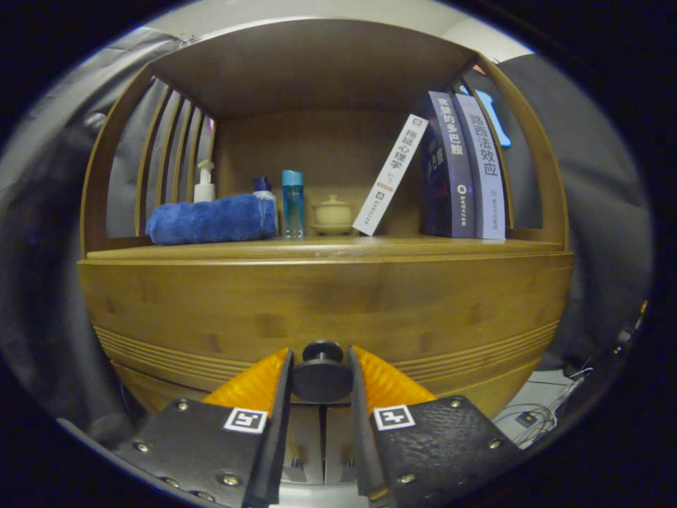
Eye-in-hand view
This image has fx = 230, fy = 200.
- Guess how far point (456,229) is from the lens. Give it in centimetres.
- about 29.4 cm
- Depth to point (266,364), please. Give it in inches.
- about 4.5 in
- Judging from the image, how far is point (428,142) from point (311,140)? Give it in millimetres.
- about 299 mm
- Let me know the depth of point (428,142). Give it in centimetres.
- about 35.7 cm
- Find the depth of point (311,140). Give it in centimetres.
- about 51.9 cm
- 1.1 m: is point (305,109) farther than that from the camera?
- no
